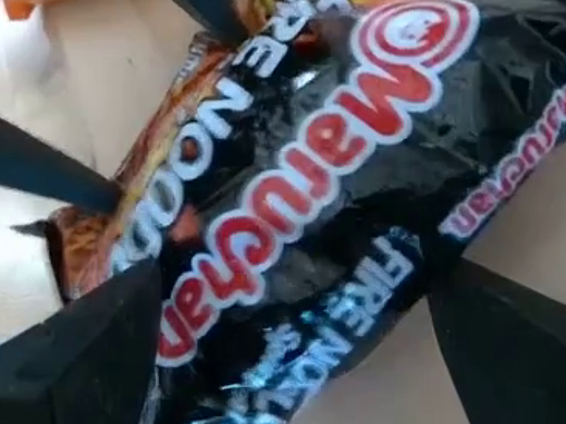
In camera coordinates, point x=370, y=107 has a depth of 0.093m.
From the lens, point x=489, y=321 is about 0.084m away.
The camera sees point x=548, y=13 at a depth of 0.090m.
